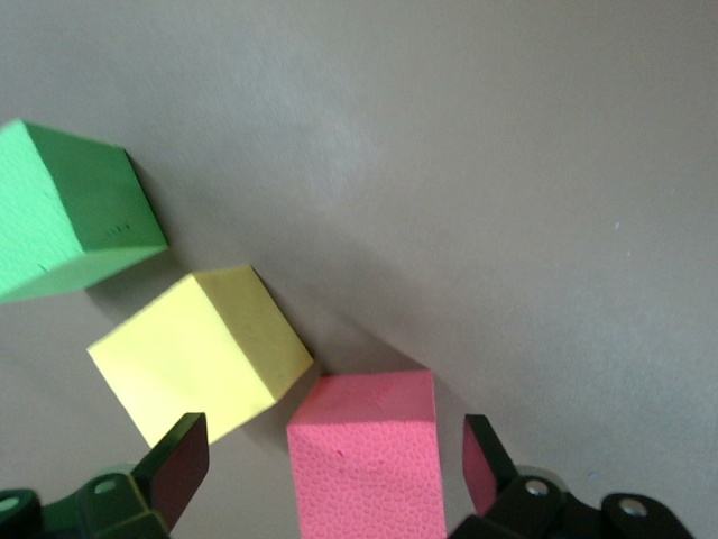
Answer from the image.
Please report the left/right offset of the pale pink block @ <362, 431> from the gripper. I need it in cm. It comes to 1.0 cm right.
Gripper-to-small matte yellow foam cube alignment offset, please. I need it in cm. About 5.0 cm left and 3.1 cm up.
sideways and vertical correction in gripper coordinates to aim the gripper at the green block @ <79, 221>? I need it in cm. The gripper should go 11.0 cm left and 8.2 cm up.
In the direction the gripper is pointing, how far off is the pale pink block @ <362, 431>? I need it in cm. About 0.5 cm.
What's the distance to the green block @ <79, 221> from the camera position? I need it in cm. 18.2 cm, roughly.
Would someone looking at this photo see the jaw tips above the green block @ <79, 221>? No.
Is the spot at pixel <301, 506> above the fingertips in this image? No.
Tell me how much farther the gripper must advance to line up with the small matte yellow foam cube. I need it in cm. 1.3 cm forward.
